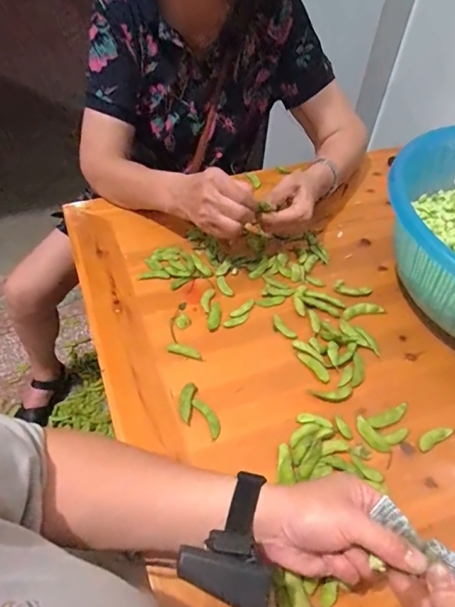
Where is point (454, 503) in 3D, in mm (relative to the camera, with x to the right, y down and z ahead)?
(230, 202, 433)

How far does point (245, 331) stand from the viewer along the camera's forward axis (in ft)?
1.866

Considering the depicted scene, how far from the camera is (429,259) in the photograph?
51.0cm

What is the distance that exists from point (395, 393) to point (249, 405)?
178mm

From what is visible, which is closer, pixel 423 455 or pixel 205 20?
pixel 423 455

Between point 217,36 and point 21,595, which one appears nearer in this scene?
point 21,595

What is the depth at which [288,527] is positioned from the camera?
333mm

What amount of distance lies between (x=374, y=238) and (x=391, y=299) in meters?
0.135

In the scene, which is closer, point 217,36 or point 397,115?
point 217,36

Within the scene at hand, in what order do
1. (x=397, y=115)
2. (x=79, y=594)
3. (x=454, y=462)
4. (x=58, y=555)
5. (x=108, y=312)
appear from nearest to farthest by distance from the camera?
(x=79, y=594) < (x=58, y=555) < (x=454, y=462) < (x=108, y=312) < (x=397, y=115)

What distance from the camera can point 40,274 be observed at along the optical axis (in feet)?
3.177

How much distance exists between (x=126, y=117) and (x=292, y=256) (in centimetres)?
41.4

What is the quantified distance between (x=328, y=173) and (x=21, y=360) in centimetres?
126.3

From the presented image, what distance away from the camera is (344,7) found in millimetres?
899

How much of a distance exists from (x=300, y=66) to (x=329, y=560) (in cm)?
77.3

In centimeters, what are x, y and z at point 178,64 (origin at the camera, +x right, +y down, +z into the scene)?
(-8.6, -41.9, 74.9)

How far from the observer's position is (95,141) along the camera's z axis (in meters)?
0.733

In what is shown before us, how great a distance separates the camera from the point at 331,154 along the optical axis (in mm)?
791

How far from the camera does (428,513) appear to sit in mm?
425

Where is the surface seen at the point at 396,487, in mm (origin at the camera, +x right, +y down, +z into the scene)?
(174, 190, 442)

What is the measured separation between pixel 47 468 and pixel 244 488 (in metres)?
0.159

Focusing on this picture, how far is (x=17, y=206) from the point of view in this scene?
6.975 feet

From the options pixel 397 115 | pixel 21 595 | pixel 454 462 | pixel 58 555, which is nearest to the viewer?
pixel 21 595
